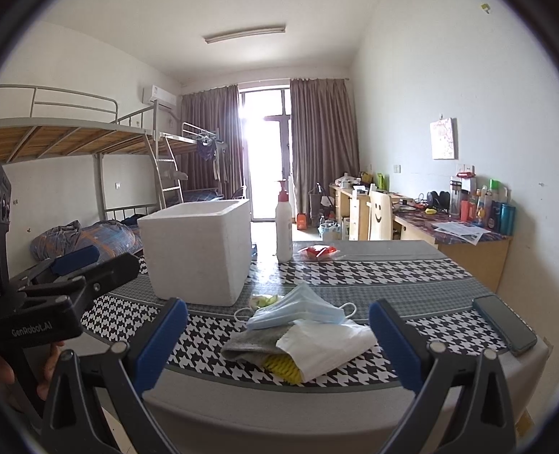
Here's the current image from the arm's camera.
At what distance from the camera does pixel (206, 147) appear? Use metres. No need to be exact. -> Close to 2.94 metres.
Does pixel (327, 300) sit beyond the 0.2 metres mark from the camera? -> Yes.
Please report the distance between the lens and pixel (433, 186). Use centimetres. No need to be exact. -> Looks like 143 centimetres.
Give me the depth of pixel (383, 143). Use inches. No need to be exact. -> Its depth is about 96 inches.
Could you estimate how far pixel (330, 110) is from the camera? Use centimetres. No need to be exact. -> Close to 352 centimetres.
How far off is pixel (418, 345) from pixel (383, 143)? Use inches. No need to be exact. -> Roughly 115 inches in a straight line.
